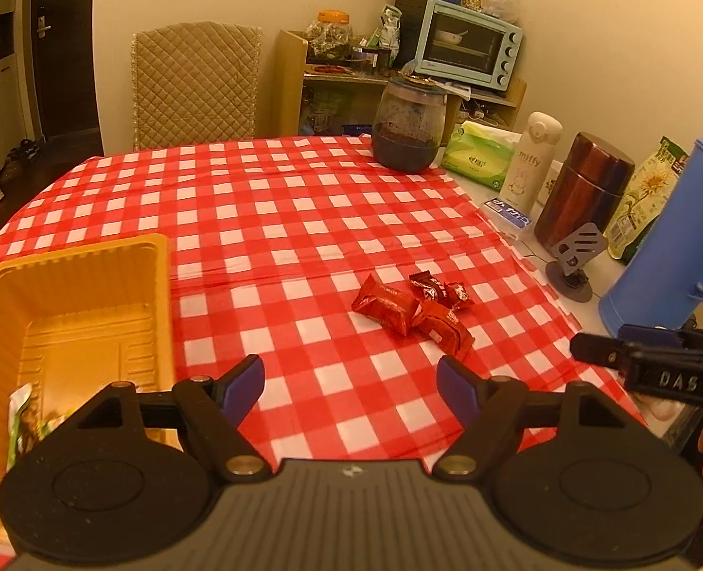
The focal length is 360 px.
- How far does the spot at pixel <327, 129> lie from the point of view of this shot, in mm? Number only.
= 1404
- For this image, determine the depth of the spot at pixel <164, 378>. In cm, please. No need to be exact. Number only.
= 22
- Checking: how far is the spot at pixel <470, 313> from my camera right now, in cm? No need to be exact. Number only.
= 40
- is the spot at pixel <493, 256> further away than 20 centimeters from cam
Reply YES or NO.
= YES
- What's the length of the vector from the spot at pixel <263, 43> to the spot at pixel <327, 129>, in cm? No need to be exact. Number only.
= 45
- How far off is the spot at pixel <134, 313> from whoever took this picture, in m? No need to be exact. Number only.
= 0.32
